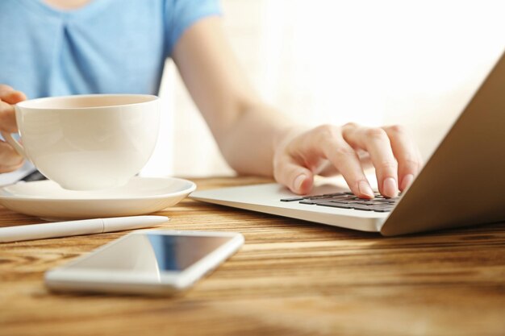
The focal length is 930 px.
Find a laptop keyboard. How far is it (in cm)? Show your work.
Location: (348, 201)
Edges: (281, 199), (394, 204)
Size in the image = √((394 - 281)² + (204 - 199)²) = 113 px
True size ≈ 8.1 cm
Depth = focal length × true size / size in the image = 930 × 8.1 / 113 = 66.7 cm
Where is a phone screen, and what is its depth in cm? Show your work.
Location: (152, 254)
Edges: (68, 267), (231, 238)
Size in the image = √((231 - 68)² + (267 - 238)²) = 166 px
True size ≈ 9.5 cm
Depth = focal length × true size / size in the image = 930 × 9.5 / 166 = 53.2 cm
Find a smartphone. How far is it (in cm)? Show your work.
Location: (147, 263)
Edges: (45, 282), (242, 243)
Size in the image = √((242 - 45)² + (282 - 243)²) = 201 px
True size ≈ 11.1 cm
Depth = focal length × true size / size in the image = 930 × 11.1 / 201 = 51.4 cm
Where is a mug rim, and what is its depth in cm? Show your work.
Location: (91, 95)
Edges: (15, 105), (159, 98)
Size in the image = √((159 - 15)² + (105 - 98)²) = 144 px
True size ≈ 10.7 cm
Depth = focal length × true size / size in the image = 930 × 10.7 / 144 = 69.1 cm
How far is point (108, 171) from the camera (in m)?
0.686
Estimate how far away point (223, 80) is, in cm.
109.7
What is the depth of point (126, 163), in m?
0.689
